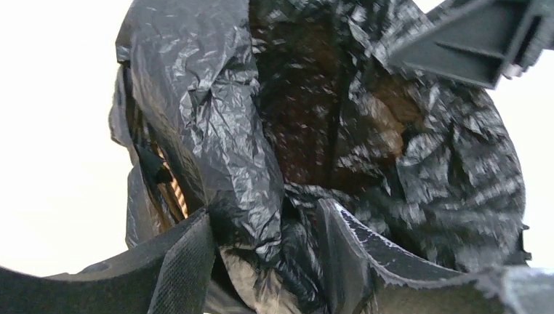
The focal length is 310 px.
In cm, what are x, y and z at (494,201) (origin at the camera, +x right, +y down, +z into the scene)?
(17.8, 3.7, 24.6)

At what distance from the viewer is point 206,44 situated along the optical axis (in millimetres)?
135

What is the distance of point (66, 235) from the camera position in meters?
0.352

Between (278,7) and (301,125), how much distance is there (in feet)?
0.438

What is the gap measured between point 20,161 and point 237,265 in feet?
1.201

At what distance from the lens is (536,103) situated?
56.0 centimetres

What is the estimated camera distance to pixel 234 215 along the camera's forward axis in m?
0.118

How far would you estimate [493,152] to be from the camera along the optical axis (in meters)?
0.246

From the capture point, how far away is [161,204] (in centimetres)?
14.5

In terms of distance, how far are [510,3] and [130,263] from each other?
259 mm

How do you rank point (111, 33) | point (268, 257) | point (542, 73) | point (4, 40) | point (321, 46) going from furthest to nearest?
point (542, 73) > point (111, 33) > point (4, 40) > point (321, 46) > point (268, 257)

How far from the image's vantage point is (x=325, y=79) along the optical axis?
32.3 centimetres

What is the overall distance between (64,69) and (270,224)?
437 millimetres

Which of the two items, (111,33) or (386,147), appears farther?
(111,33)

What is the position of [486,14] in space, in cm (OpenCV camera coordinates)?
(14.5, -9.8, 20.6)

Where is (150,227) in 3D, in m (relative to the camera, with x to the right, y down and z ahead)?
(-0.060, 0.034, 0.150)

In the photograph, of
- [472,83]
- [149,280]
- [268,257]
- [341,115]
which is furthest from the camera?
[341,115]

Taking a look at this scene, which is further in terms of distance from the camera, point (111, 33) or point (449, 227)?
point (111, 33)

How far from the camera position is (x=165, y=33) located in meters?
0.134

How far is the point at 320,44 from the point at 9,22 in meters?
0.417

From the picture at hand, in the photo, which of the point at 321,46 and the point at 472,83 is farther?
the point at 321,46

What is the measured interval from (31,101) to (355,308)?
0.458 meters

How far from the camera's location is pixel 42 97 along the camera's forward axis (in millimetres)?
398
